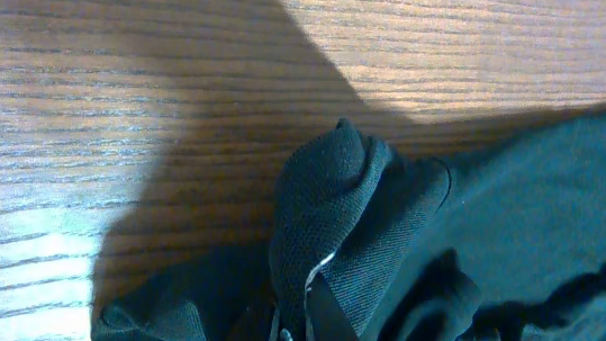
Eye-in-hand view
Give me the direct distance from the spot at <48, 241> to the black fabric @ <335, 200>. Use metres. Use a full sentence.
From the spot at <48, 241> to the black fabric @ <335, 200> it is 0.12 m.
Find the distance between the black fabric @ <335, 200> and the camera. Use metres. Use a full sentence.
The black fabric @ <335, 200> is at a depth of 0.12 m.
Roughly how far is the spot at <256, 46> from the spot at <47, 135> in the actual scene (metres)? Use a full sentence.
From the spot at <256, 46> to the spot at <47, 135> it is 0.09 m.
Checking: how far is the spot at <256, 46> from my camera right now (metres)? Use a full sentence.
Seen from the camera, the spot at <256, 46> lies at a depth of 0.16 m.
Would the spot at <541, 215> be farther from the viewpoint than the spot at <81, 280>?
Yes
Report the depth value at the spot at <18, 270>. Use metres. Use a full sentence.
Looking through the camera, the spot at <18, 270> is about 0.14 m away.
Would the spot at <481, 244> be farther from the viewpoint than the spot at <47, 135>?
Yes
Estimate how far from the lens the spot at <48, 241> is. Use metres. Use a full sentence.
The picture puts the spot at <48, 241> at a depth of 0.14 m.
